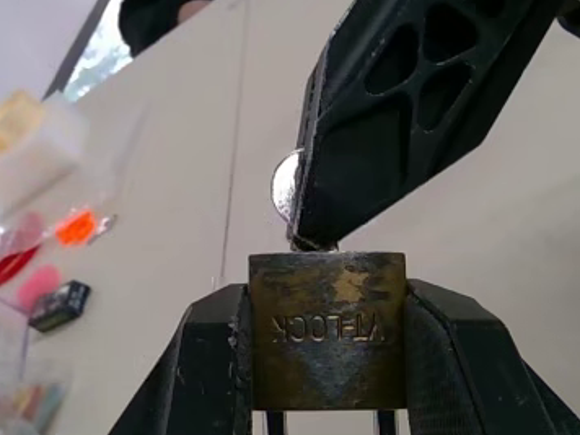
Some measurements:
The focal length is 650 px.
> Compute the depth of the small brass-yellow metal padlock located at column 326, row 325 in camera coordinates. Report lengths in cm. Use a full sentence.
The small brass-yellow metal padlock located at column 326, row 325 lies at roughly 9.5 cm from the camera.
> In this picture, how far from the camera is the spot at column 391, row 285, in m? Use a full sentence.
The spot at column 391, row 285 sits 0.096 m from the camera.
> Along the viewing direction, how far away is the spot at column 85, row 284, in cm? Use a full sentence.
From the lens, the spot at column 85, row 284 is about 46.0 cm away.
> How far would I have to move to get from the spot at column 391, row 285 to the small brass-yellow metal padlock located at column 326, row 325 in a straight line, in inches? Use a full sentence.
The distance of the spot at column 391, row 285 from the small brass-yellow metal padlock located at column 326, row 325 is about 0.4 in.
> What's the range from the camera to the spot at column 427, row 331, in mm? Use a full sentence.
The spot at column 427, row 331 sits 83 mm from the camera.
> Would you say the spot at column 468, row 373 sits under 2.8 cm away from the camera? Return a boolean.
False
